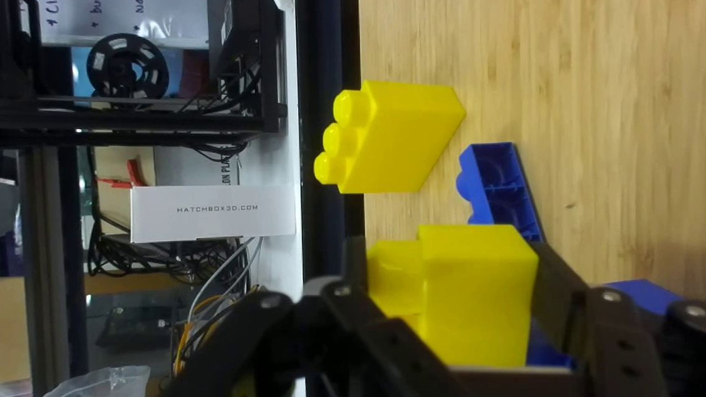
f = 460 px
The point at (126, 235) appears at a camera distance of 111.2 centimeters.
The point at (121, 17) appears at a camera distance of 100.7 centimeters.
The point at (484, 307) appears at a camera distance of 15.1 centimeters.
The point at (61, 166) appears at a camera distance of 108.0 centimeters.
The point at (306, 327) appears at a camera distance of 11.4 centimeters.
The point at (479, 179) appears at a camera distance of 29.6 centimeters.
